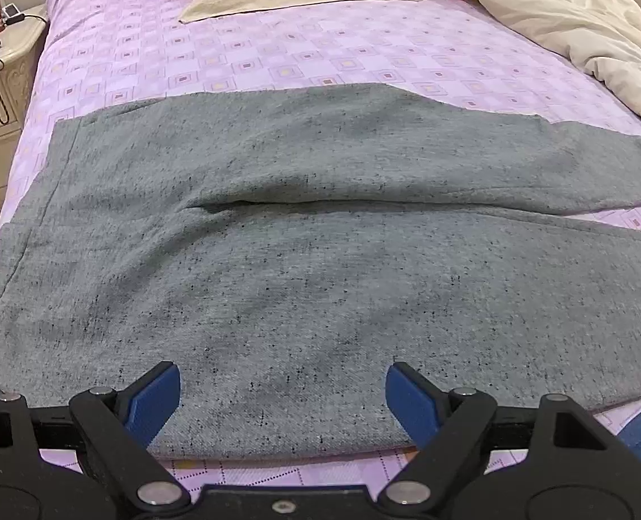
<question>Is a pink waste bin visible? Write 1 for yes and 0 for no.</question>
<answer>0</answer>
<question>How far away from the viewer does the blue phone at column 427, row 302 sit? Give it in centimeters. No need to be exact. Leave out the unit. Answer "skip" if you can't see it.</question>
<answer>skip</answer>
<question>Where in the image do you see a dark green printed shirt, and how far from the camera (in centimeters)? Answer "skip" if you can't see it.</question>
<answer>skip</answer>
